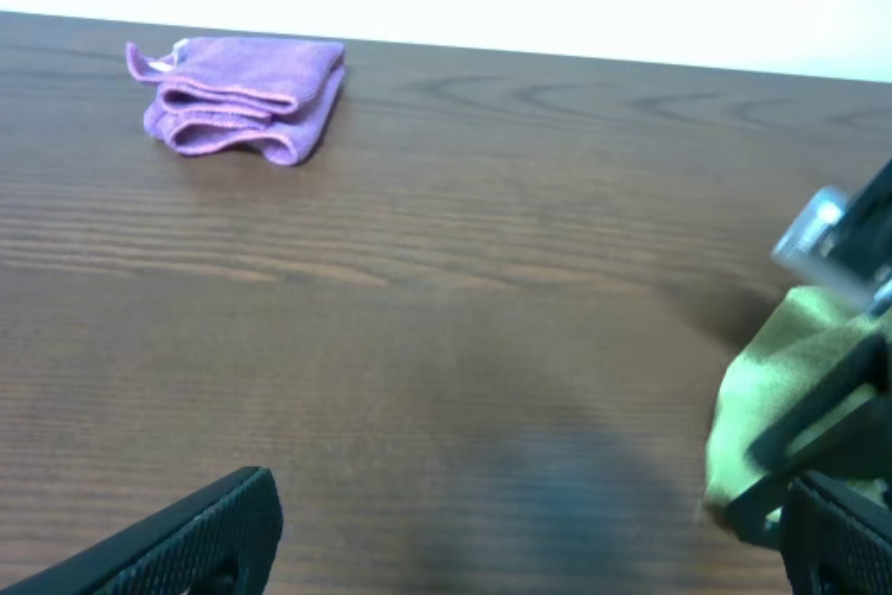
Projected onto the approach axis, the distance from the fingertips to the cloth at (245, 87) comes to 32.4 centimeters.
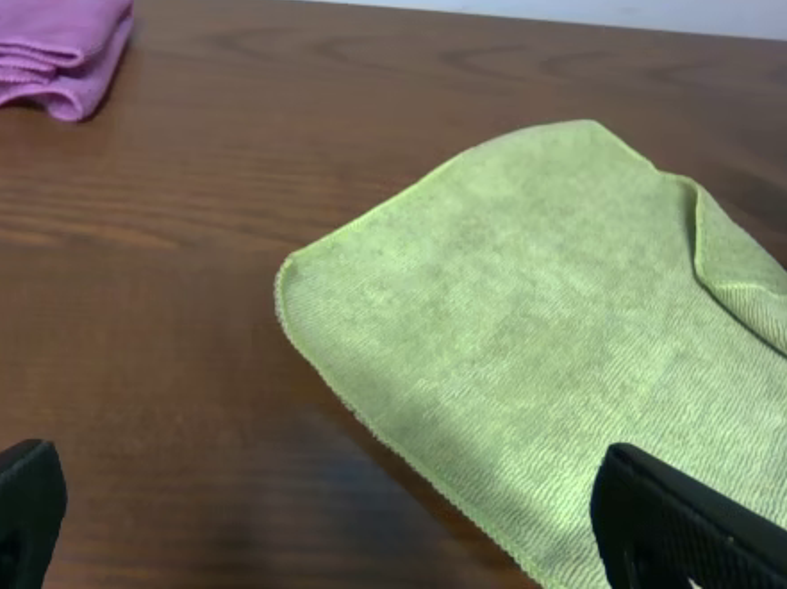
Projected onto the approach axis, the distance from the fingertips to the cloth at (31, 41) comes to 32.1 centimeters.
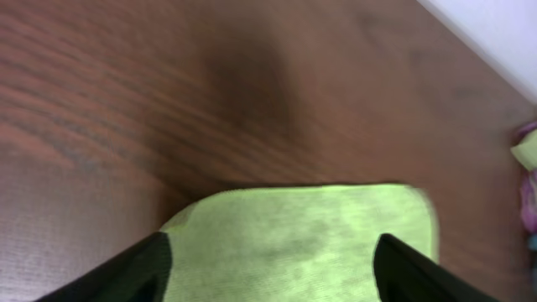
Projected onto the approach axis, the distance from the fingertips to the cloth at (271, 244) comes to 10.2 centimeters.
